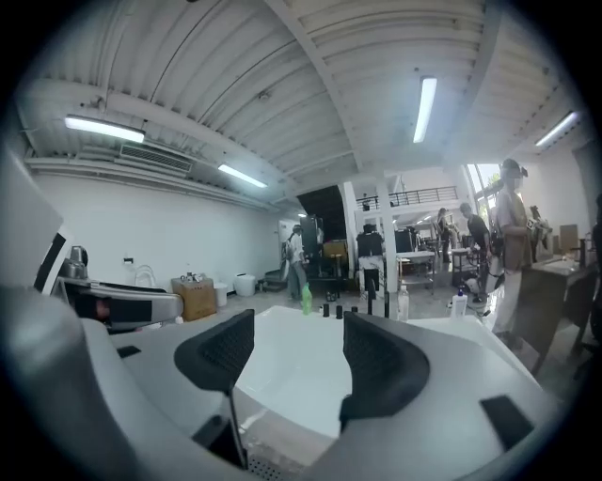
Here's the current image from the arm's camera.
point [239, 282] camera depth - 320.6 centimeters
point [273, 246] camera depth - 482.5 centimeters
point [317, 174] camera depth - 323.4 centimeters
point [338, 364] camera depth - 48.1 centimeters
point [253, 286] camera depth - 335.7 centimeters
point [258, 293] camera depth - 338.4 centimeters
